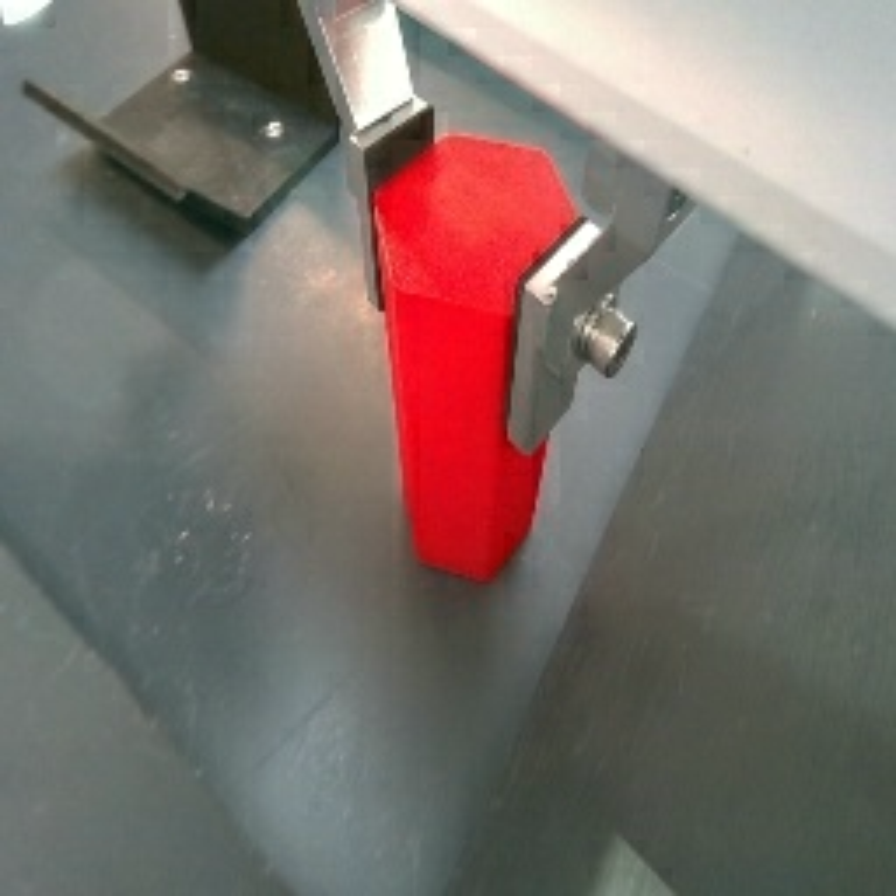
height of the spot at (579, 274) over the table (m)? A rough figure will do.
0.11 metres
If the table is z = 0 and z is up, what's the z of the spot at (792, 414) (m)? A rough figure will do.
0.05 metres
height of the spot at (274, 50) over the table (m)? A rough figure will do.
0.03 metres
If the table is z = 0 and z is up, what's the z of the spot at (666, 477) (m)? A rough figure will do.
0.02 metres
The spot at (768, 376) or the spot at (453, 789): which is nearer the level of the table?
The spot at (453, 789)
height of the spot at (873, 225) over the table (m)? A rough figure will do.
0.15 metres
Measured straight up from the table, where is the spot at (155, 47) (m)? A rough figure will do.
0.00 metres
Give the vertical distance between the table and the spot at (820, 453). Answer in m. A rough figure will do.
0.06 metres
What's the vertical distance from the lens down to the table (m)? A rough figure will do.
0.19 metres
